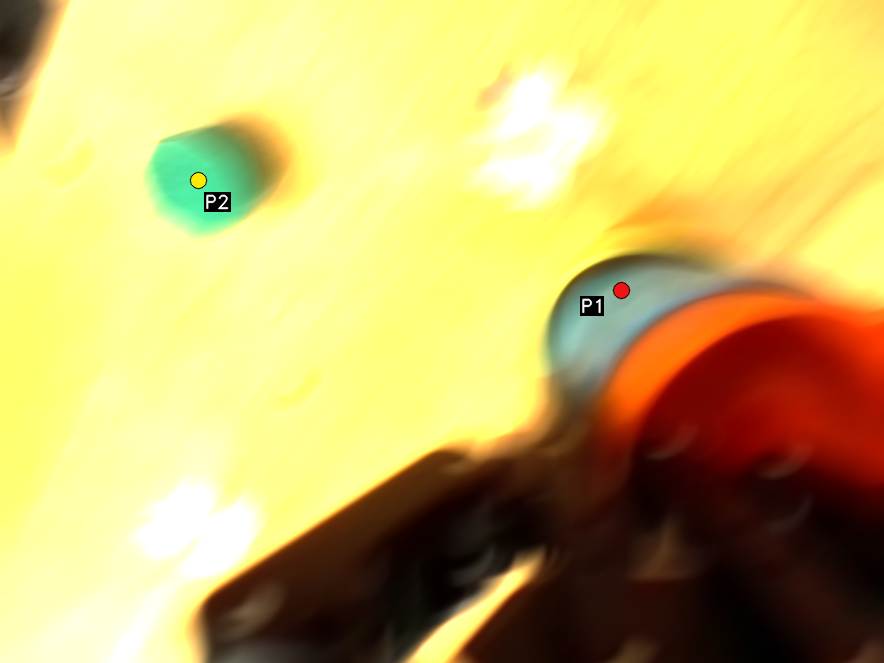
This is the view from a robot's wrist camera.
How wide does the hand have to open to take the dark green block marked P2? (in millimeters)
The true width of the dark green block marked P2 is 49 mm.

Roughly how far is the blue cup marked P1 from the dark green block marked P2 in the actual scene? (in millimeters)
Measured point to point, the blue cup marked P1 and the dark green block marked P2 are 151 mm apart.

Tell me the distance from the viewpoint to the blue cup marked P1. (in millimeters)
Seen from the camera, the blue cup marked P1 lies at a depth of 179 mm.

